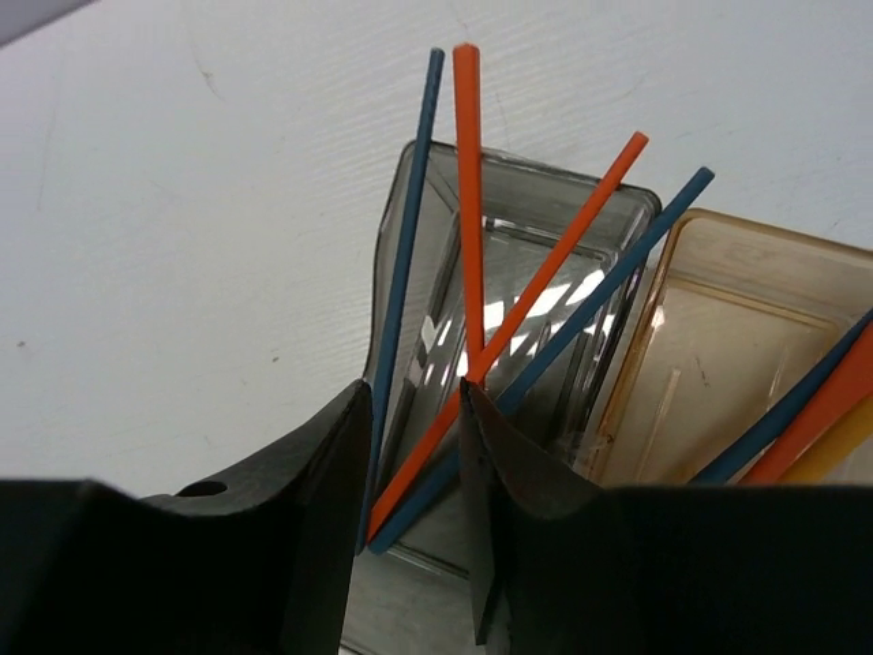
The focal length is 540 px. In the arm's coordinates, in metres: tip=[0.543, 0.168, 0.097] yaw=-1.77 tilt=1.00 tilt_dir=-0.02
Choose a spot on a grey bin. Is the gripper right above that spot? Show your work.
Grey bin: pixel (546, 184)
Spot straight below the gripper: (472, 392)
Gap right in the picture: about 0.035 m
Gap up in the picture: about 0.067 m
Picture right, in the arm's axes = (cos(yaw), sin(yaw)) = (cos(-1.77), sin(-1.77)) = (-0.198, -0.980)
Picture up, in the arm's axes = (-sin(yaw), cos(yaw)) = (0.980, -0.198)
Move = gap right * picture right + gap up * picture up = 0.035 * (-0.198, -0.980) + 0.067 * (0.980, -0.198) = (0.059, -0.048) m
Target = tip + move = (0.543, 0.168) + (0.059, -0.048) = (0.602, 0.120) m
Distance to move = sqrt(0.059^2 + (-0.048)^2) = 0.076 m
Lined up (within 0.02 m)? 0.076 >= 0.02, so no
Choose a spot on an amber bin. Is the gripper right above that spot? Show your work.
Amber bin: pixel (723, 341)
Spot straight below the gripper: (472, 392)
Gap right in the picture: about 0.098 m
Gap up in the picture: about 0.020 m
Picture right, in the arm's axes = (cos(yaw), sin(yaw)) = (cos(-1.77), sin(-1.77)) = (-0.198, -0.980)
Picture up, in the arm's axes = (-sin(yaw), cos(yaw)) = (0.980, -0.198)
Move = gap right * picture right + gap up * picture up = 0.098 * (-0.198, -0.980) + 0.020 * (0.980, -0.198) = (0.000, -0.100) m
Target = tip + move = (0.543, 0.168) + (0.000, -0.100) = (0.543, 0.068) m
Distance to move = sqrt(0.000^2 + (-0.100)^2) = 0.100 m
Lined up (within 0.02 m)? 0.100 >= 0.02, so no
